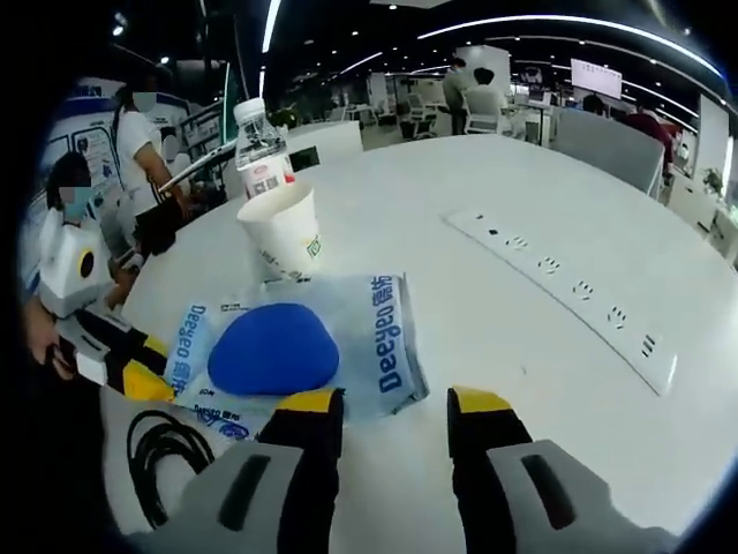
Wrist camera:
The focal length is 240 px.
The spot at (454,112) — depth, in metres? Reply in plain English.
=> Along the camera's viewing axis, the spot at (454,112) is 2.609 m out.
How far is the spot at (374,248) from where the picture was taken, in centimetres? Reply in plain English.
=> The distance between the lens and the spot at (374,248) is 25.4 cm.
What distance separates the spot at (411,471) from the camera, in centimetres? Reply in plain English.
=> Seen from the camera, the spot at (411,471) lies at a depth of 10.2 cm.
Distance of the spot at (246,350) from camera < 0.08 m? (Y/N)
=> N.
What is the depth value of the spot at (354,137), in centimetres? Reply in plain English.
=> The camera is separated from the spot at (354,137) by 188.8 cm.
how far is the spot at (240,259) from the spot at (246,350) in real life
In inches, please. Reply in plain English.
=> The distance of the spot at (246,350) from the spot at (240,259) is about 6.9 in.
